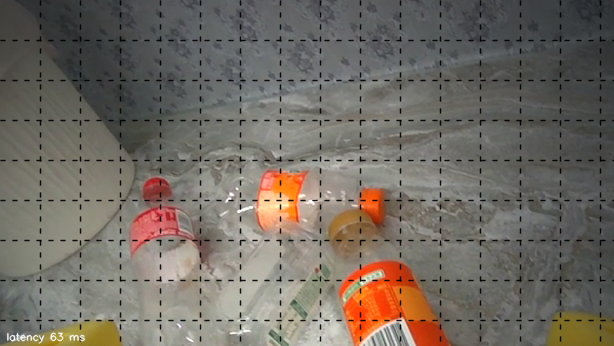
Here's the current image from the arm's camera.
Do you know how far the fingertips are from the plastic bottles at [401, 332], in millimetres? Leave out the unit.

172

